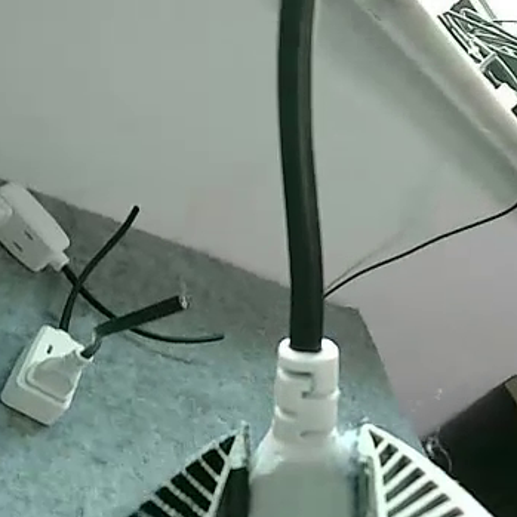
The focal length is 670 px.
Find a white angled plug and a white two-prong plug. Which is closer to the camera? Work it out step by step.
White angled plug: at (12, 215), depth ≈ 39.7 cm
White two-prong plug: at (42, 382), depth ≈ 33.7 cm
Compare the depths: 33.7 < 39.7
Answer: white two-prong plug
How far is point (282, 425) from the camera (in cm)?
12.4
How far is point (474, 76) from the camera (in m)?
0.466
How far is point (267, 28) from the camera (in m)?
0.409
